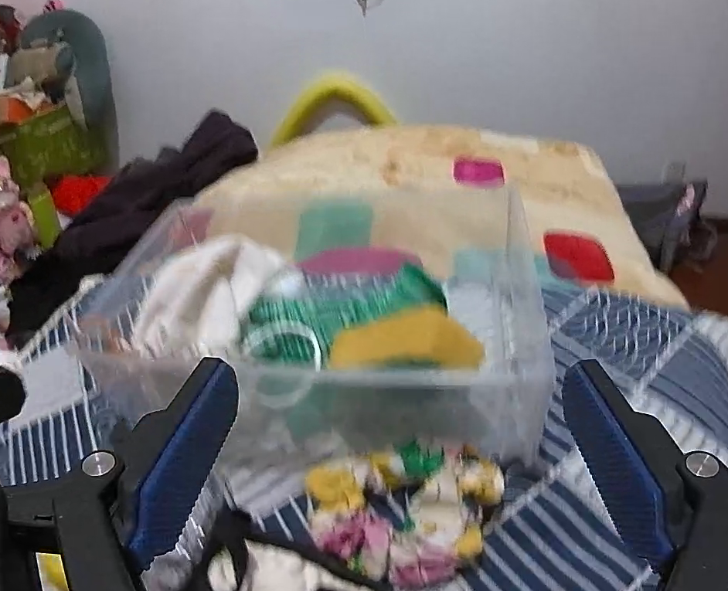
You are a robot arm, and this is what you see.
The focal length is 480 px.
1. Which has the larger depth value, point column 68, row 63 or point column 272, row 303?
point column 68, row 63
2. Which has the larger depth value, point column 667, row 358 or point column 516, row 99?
point column 516, row 99
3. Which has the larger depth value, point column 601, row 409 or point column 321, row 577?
point column 321, row 577
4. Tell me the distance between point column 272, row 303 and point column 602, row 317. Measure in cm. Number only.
21.1
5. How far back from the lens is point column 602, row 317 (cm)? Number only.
29.0
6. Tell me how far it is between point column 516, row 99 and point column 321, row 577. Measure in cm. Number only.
158.2
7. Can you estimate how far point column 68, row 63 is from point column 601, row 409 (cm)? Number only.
192.4
